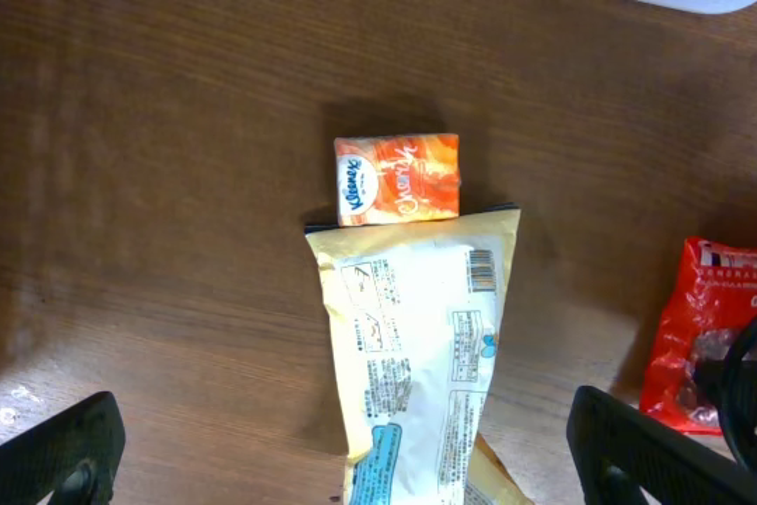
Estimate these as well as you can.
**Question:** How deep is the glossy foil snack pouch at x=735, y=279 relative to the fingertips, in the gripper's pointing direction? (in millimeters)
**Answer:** 177

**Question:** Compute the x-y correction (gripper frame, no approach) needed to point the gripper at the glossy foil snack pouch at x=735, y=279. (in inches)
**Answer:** right by 9.6, then down by 2.6

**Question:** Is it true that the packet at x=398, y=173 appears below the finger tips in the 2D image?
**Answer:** no

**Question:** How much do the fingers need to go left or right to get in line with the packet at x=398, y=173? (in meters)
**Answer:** right by 0.030

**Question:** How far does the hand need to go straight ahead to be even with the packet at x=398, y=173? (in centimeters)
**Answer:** 19.2

